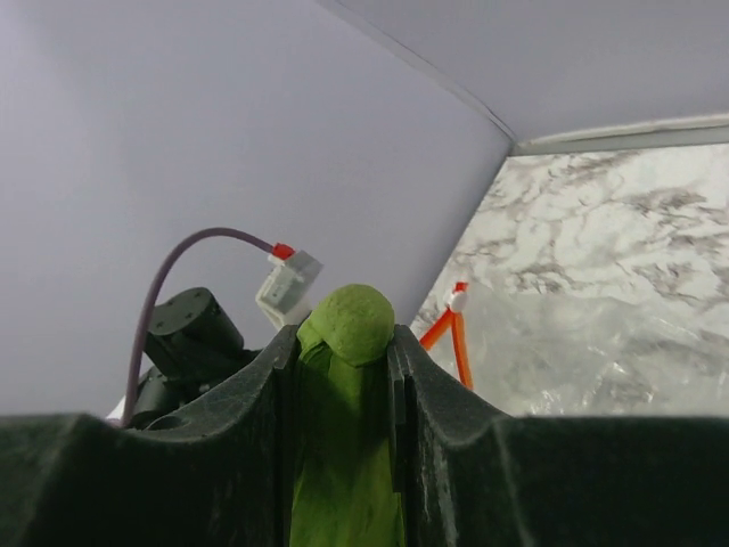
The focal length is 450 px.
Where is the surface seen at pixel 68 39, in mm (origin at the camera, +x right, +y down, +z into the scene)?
(-452, -358, 672)

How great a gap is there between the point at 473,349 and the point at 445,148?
15.89 inches

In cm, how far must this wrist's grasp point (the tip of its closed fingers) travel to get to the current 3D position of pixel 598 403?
43.3

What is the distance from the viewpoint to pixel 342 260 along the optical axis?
0.87 meters

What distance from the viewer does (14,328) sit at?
73.5 centimetres

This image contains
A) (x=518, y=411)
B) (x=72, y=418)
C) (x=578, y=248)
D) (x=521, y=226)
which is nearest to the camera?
(x=72, y=418)

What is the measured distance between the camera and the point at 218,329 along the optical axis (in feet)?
1.20

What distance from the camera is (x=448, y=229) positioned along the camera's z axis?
91.7 centimetres

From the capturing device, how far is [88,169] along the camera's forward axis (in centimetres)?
71.6

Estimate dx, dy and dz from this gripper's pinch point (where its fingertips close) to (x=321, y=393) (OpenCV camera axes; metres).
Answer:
(-0.005, 0.013, -0.031)

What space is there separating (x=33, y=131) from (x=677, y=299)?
899 millimetres

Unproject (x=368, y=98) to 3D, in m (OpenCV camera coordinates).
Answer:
(0.003, -0.322, 0.815)

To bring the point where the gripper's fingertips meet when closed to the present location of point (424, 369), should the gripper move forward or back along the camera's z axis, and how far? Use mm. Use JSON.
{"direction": "back", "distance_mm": 50}

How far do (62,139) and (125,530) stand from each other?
0.84 metres

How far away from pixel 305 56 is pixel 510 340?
0.58m

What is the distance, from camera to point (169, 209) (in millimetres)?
765

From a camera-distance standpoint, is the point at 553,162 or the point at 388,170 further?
the point at 388,170

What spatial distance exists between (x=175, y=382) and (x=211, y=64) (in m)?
0.57

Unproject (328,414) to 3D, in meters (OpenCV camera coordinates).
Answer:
(-0.010, 0.036, 0.117)

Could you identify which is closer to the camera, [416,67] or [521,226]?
[521,226]

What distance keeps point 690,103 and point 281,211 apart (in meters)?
0.62

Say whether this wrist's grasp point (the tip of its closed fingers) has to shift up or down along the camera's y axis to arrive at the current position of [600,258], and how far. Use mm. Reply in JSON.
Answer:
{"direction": "up", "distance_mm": 41}

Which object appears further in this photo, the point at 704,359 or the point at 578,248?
the point at 578,248

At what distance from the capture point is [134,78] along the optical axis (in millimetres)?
708

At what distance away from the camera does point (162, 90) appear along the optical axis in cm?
72.3

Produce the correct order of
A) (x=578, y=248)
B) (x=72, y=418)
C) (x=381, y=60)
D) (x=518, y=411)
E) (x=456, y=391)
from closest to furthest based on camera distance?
(x=72, y=418) < (x=456, y=391) < (x=518, y=411) < (x=578, y=248) < (x=381, y=60)

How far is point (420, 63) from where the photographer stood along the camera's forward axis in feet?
2.66
